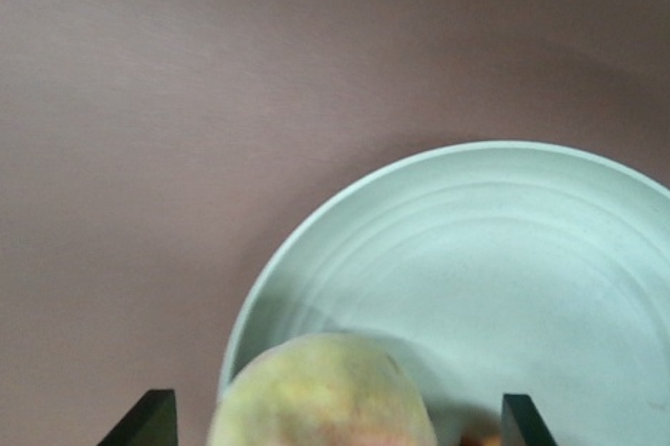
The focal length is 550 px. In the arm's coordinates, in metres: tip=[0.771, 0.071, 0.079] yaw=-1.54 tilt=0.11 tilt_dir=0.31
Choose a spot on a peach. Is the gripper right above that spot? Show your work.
Peach: at (324, 438)
Spot straight below the gripper: (352, 366)
Offset right in the picture ≈ -0.009 m
Offset up in the picture ≈ -0.019 m
Picture right, in the arm's axes = (cos(yaw), sin(yaw)) = (cos(-1.54), sin(-1.54)) = (0.031, -1.000)
Picture up, in the arm's axes = (-sin(yaw), cos(yaw)) = (1.000, 0.031)
Move = offset right × picture right + offset up × picture up = -0.009 × (0.031, -1.000) + (-0.019) × (1.000, 0.031) = (-0.019, 0.008) m
Goal = tip + move = (0.771, 0.071) + (-0.019, 0.008) = (0.752, 0.079) m
Distance to move = √((-0.019)² + 0.008²) = 0.021 m
Lined up (within 0.02 m)? 0.021 ≥ 0.02, so no
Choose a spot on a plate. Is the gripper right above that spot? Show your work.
Plate: at (536, 270)
Spot straight below the gripper: (352, 366)
Offset right in the picture ≈ 0.077 m
Offset up in the picture ≈ 0.030 m
Picture right, in the arm's axes = (cos(yaw), sin(yaw)) = (cos(-1.54), sin(-1.54)) = (0.031, -1.000)
Picture up, in the arm's axes = (-sin(yaw), cos(yaw)) = (1.000, 0.031)
Move = offset right × picture right + offset up × picture up = 0.077 × (0.031, -1.000) + 0.030 × (1.000, 0.031) = (0.032, -0.076) m
Goal = tip + move = (0.771, 0.071) + (0.032, -0.076) = (0.803, -0.005) m
Distance to move = √(0.032² + (-0.076)²) = 0.082 m
Lined up (within 0.02 m)? 0.082 ≥ 0.02, so no
